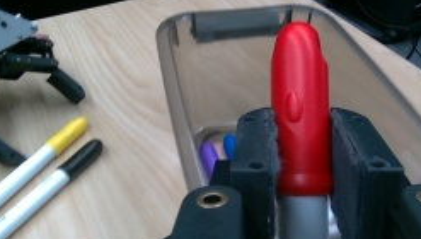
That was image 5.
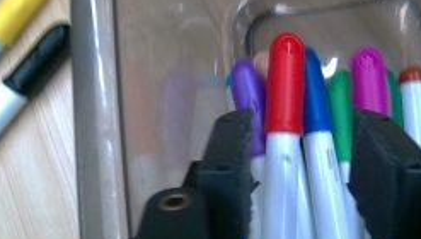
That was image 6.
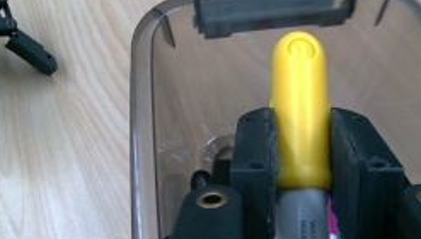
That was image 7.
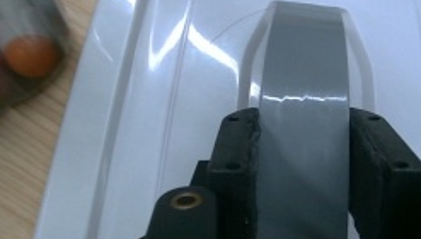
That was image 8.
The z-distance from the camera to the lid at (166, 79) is 147 millimetres.
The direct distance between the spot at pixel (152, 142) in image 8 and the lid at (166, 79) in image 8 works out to 25 millimetres.
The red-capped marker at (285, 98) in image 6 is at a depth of 159 millimetres.
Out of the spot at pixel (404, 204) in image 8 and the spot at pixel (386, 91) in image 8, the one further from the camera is the spot at pixel (386, 91) in image 8.
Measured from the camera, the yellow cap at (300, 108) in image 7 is 107 millimetres away.
